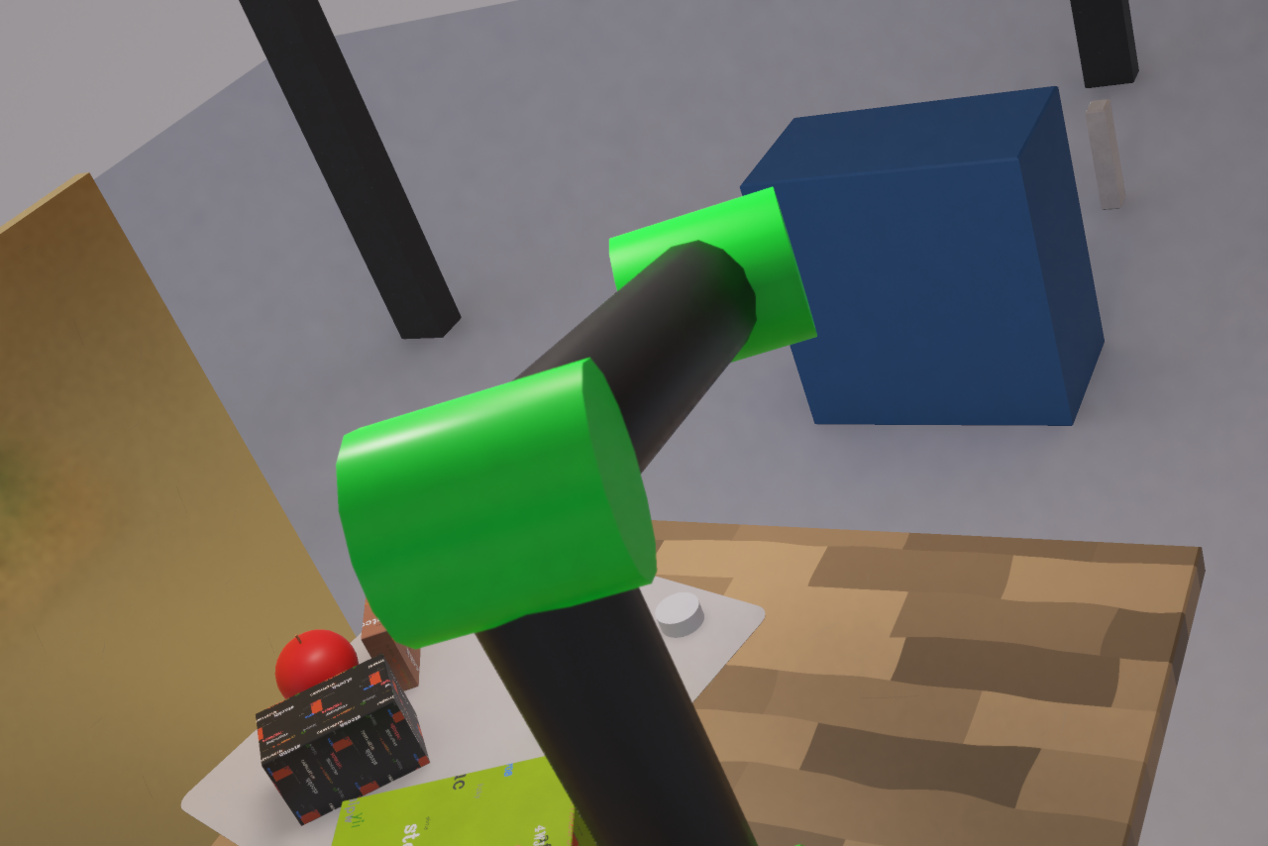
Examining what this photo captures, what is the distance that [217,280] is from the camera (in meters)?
4.57

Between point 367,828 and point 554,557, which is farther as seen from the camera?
point 367,828

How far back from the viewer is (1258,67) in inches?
134.23

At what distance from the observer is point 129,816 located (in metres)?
1.53

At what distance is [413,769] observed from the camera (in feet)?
3.98

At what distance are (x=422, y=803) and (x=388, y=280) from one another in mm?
2654

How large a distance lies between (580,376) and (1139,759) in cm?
60.0

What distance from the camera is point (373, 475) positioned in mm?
579

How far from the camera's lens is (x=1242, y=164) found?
3058 millimetres

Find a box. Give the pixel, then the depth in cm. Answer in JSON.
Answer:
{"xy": [340, 739], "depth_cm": 117.7}

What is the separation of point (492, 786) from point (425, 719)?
0.21m

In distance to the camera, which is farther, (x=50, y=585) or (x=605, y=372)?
(x=50, y=585)

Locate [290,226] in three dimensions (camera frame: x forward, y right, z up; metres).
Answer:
(4.775, -1.150, 0.659)

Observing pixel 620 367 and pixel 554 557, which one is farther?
pixel 620 367

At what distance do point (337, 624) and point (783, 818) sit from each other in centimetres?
89.3

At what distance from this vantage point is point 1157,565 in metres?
1.13

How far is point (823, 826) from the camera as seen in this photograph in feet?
3.36

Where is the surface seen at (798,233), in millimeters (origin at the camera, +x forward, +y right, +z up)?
(2511, 291, 334)
